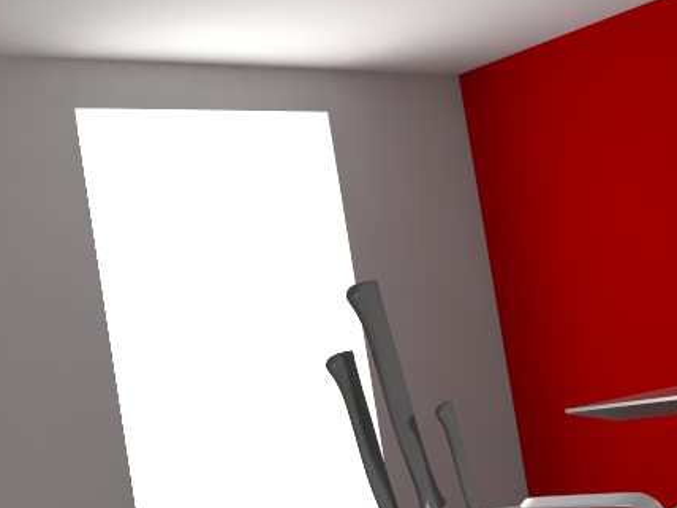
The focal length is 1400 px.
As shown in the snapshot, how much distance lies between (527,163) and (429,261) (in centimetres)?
67

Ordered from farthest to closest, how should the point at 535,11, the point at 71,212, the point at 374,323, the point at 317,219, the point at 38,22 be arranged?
the point at 317,219
the point at 535,11
the point at 71,212
the point at 38,22
the point at 374,323

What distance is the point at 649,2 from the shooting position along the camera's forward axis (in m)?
6.14

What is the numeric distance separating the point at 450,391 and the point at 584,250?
920 mm

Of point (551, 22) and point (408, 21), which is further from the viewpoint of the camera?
point (551, 22)

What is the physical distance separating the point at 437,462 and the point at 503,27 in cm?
201

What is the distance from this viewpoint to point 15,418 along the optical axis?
520 centimetres

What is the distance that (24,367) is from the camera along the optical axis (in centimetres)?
526

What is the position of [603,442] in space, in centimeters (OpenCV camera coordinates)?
(124, 88, 647)

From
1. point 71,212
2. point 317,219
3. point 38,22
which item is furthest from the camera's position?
point 317,219

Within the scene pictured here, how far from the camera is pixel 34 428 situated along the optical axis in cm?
524

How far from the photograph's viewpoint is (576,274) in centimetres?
654

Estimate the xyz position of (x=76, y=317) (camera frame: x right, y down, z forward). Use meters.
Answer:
(-1.00, 0.24, 5.43)

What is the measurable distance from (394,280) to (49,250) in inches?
69.3

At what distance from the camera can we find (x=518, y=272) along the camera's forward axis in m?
6.82

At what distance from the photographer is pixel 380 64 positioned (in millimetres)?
6547

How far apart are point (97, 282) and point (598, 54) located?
8.21 ft

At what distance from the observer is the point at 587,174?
645cm

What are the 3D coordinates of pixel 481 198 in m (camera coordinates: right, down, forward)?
(0.71, -0.27, 6.97)

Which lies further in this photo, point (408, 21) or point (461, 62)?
point (461, 62)

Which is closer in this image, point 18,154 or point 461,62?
point 18,154

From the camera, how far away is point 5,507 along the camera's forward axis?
16.8 ft

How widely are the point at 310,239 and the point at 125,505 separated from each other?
67.2 inches
